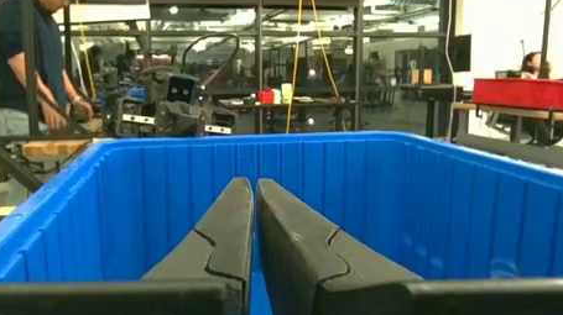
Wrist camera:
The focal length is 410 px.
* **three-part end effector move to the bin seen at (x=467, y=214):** Right: 248 mm, then down: 182 mm, then forward: 272 mm.
